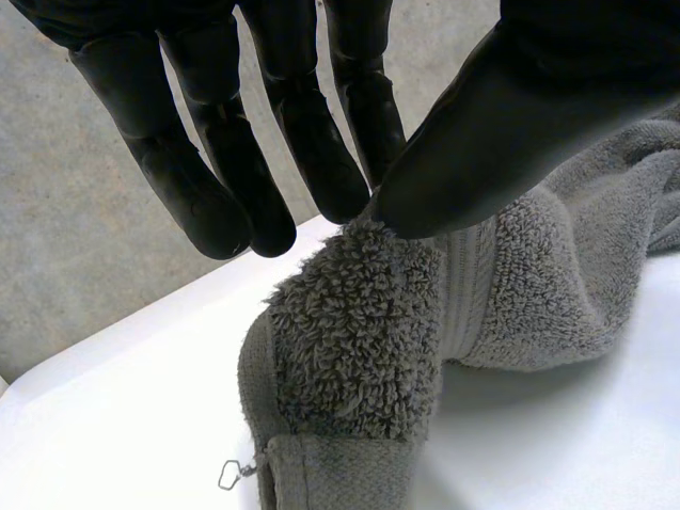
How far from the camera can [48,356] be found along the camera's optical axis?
0.667 metres

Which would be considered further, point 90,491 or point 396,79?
point 396,79

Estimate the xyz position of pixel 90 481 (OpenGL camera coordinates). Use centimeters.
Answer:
(-20.3, -18.5, -33.7)

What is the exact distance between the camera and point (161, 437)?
0.358 meters

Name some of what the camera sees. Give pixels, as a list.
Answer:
- towel (360, 329)

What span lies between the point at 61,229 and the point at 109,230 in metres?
0.066

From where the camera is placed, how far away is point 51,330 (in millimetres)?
663

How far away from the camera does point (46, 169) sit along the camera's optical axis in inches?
24.30

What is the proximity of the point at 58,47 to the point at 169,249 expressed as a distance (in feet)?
1.070

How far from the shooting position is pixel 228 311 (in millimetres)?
545

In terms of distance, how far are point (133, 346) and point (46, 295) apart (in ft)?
0.690

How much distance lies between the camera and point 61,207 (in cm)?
63.4

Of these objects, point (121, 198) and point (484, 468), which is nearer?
point (484, 468)

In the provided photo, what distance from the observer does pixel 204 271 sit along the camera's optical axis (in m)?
0.731

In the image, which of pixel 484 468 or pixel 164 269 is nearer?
pixel 484 468

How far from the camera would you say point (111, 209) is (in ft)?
2.167

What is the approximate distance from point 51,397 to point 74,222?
10.47 inches

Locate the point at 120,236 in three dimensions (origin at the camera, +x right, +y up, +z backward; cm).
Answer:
(-35.4, 3.0, -67.3)
